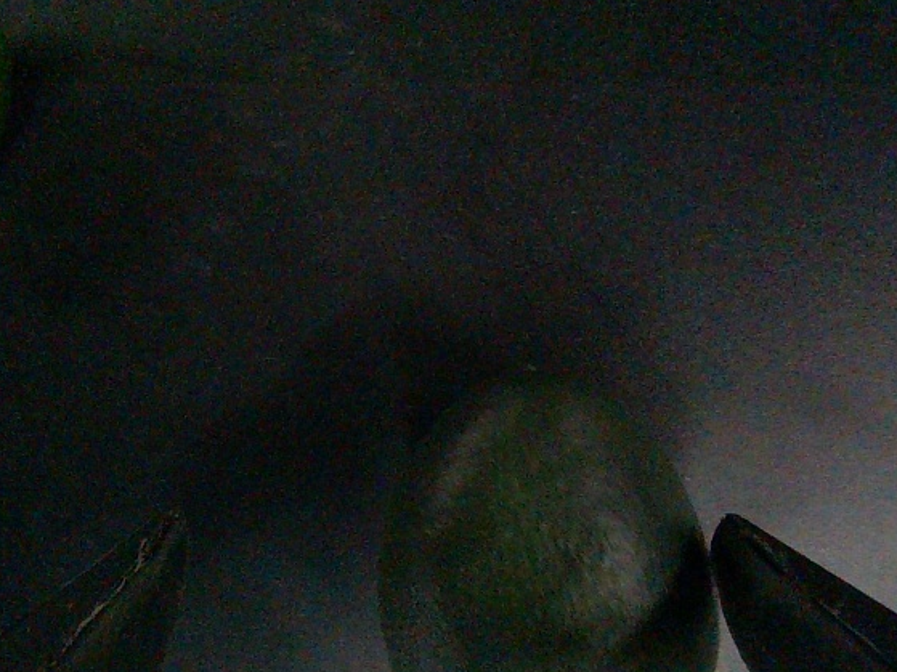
the dark green avocado seen at x=549, y=578 horizontal offset from tool tip	Right 13 millimetres.
the dark green avocado seen at x=549, y=578 range from camera	86 millimetres.
